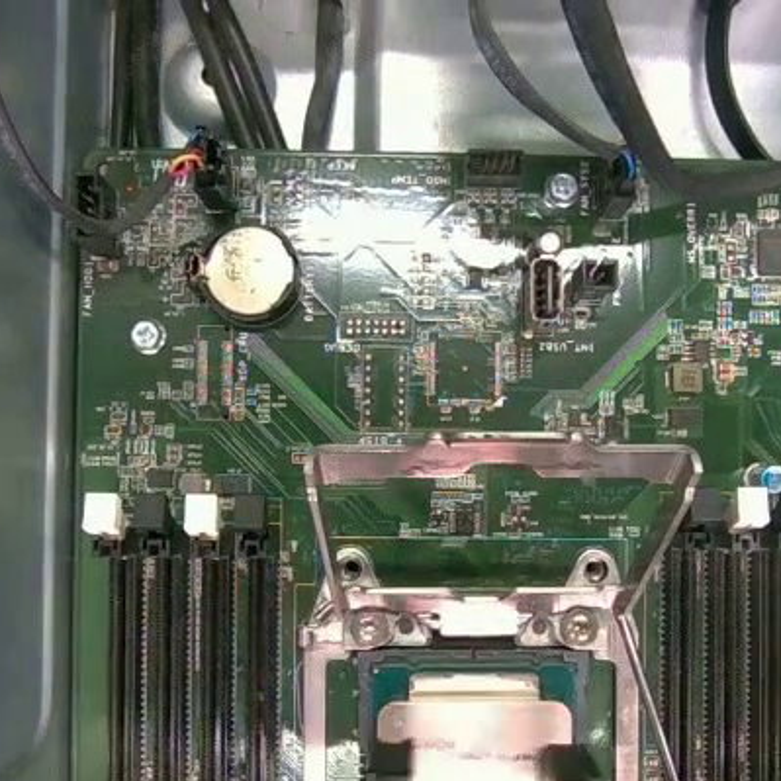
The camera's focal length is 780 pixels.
Q1. Planning a pinch grasp on the round silver coin battery: how wide is it?
[a] 49 mm [b] 34 mm [c] 24 mm
A1. c

